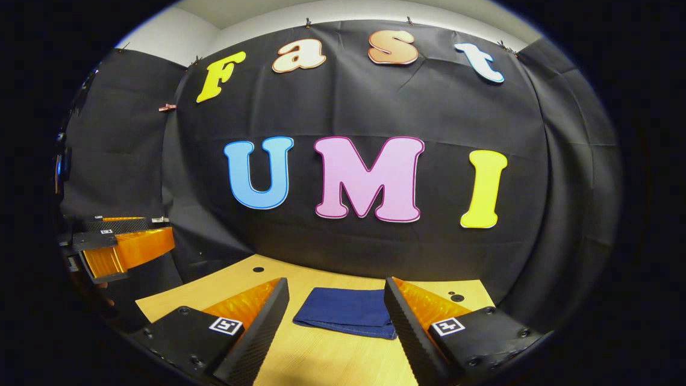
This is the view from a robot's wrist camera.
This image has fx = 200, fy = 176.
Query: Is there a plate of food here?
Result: No, there isn't.
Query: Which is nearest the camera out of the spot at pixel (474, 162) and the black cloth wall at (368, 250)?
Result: The spot at pixel (474, 162)
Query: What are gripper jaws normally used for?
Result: Grasping and holding objects
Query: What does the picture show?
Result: A fisheye view of gripper jaws over a light wooden table with folded dark blue fabric on it, in front of a black cloth backdrop with colorful letters.
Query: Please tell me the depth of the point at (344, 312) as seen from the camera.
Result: 19.0 inches
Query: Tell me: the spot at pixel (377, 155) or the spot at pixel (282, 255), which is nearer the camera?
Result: The spot at pixel (377, 155)
